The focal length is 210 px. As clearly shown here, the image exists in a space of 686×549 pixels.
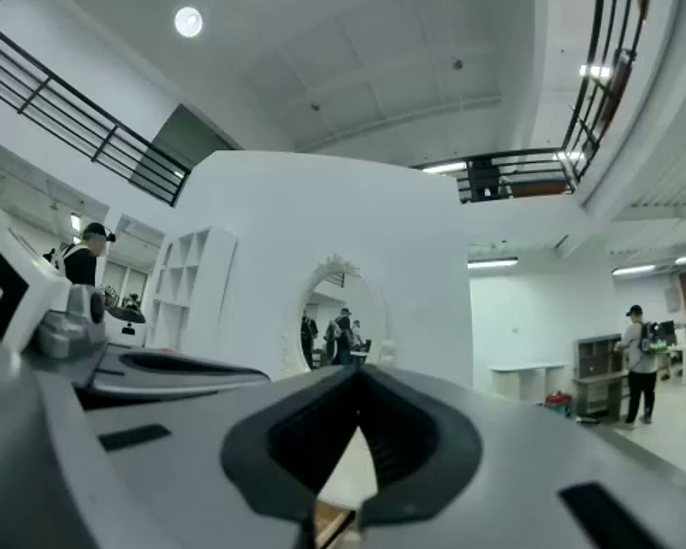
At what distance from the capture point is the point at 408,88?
130.35 inches

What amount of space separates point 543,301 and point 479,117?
405.6cm

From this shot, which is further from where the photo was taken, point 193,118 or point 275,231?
point 193,118

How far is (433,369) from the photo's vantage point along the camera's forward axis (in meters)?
0.830

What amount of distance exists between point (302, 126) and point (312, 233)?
16.003 ft

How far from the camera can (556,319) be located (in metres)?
2.444

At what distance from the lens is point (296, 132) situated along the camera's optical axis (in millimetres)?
4863

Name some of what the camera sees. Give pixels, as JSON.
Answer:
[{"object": "person", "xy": [638, 366]}]

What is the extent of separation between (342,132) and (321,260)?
4886 millimetres

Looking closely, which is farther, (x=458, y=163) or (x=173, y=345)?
(x=458, y=163)

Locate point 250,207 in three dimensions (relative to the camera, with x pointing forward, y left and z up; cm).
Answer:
(178.5, 83.6, 58.2)

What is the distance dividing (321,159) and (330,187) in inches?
14.18

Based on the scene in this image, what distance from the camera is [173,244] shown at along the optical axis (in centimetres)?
187.1

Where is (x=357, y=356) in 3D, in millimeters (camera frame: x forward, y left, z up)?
(1002, -68, -398)

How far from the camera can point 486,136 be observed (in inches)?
150.24

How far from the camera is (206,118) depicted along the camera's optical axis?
314.7cm

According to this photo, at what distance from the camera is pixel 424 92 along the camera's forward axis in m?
3.313

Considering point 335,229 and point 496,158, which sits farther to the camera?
point 496,158
